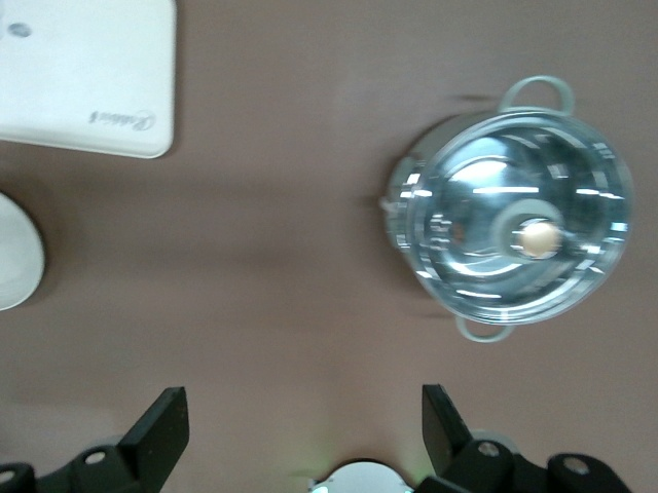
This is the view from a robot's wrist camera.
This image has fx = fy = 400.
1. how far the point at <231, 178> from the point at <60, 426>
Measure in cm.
54.6 cm
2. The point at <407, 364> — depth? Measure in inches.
25.2 in
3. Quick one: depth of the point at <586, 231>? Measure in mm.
467 mm
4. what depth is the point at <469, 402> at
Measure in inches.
25.9 in
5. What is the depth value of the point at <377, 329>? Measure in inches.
24.6 in
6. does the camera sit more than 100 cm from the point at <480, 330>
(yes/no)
no
